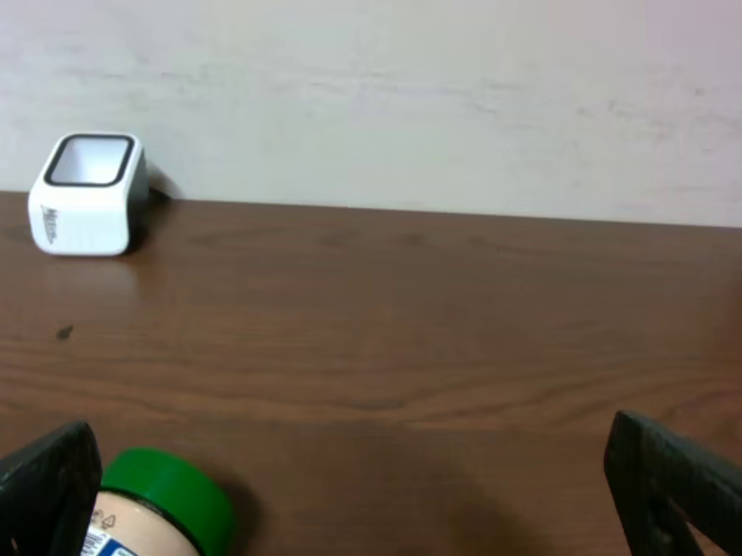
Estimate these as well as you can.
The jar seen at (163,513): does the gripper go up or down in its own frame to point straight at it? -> Down
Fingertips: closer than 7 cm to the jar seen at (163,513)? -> No
